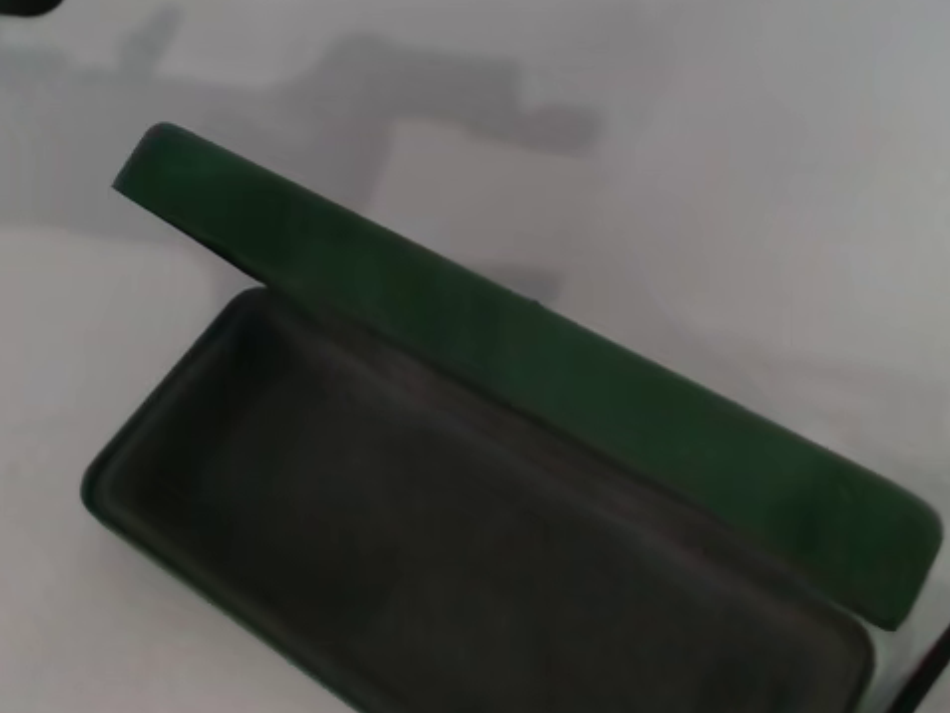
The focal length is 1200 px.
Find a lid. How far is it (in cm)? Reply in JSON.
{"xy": [855, 532], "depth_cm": 20.0}
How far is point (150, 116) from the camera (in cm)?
35.9
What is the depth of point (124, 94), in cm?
36.5
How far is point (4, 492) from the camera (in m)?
0.30
